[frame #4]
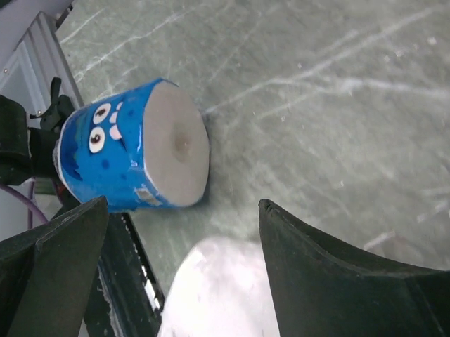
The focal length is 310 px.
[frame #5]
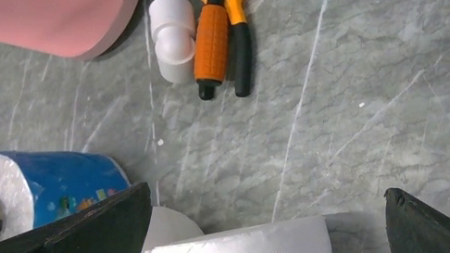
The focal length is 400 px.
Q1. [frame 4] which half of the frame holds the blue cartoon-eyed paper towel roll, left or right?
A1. left

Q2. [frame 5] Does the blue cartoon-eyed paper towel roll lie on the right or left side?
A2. left

